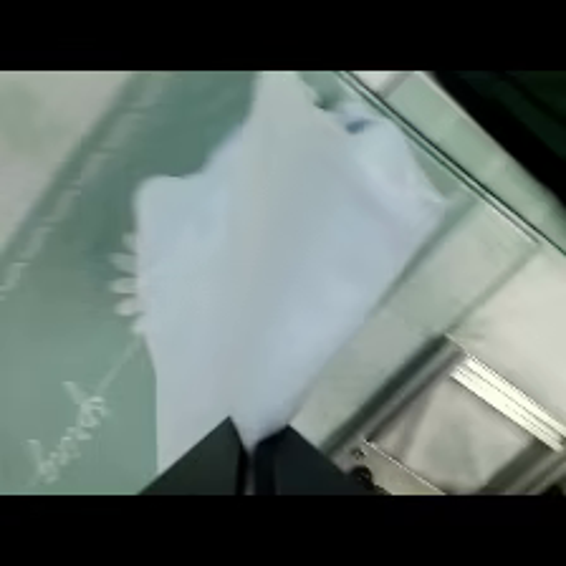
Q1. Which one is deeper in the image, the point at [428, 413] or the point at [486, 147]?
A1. The point at [428, 413]

